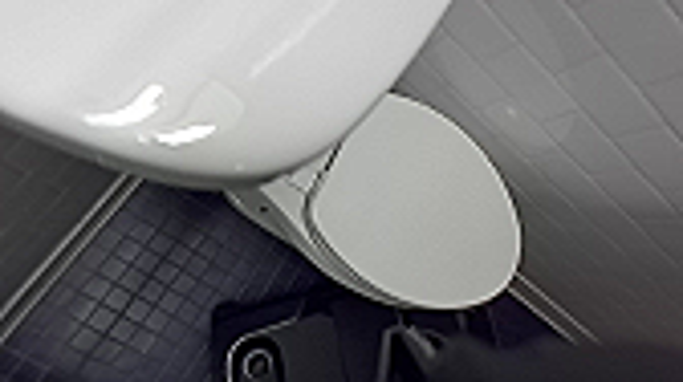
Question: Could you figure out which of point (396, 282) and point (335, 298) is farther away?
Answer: point (335, 298)

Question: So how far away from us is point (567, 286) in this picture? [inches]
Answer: ~40.0 inches

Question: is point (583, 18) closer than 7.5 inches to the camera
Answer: no

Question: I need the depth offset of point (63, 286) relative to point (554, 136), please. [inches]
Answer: ~7.7 inches

